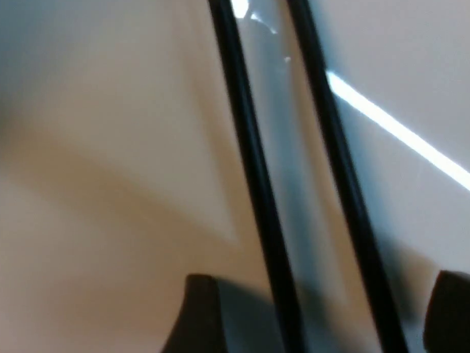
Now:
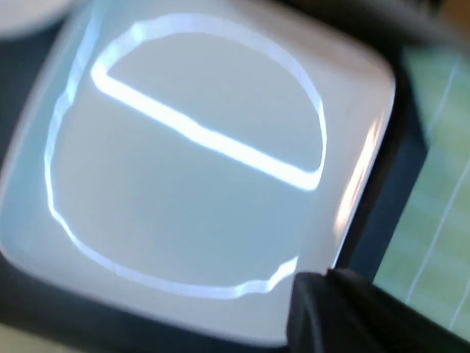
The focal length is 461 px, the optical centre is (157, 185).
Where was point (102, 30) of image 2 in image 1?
out of view
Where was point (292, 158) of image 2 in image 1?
out of view
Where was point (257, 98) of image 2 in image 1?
out of view
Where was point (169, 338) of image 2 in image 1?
out of view
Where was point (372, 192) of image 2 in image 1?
out of view
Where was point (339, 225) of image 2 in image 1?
out of view
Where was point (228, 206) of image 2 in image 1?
out of view
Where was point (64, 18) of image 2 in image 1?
out of view
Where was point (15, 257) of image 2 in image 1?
out of view
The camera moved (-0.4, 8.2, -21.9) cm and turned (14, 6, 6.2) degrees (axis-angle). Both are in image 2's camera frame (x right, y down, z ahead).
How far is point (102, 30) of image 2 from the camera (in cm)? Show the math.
In image 1: out of view, so can't triangulate
Depth by eye ≈ 31.3 cm
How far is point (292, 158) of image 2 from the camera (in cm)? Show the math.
In image 1: out of view, so can't triangulate
Depth by eye ≈ 34.2 cm
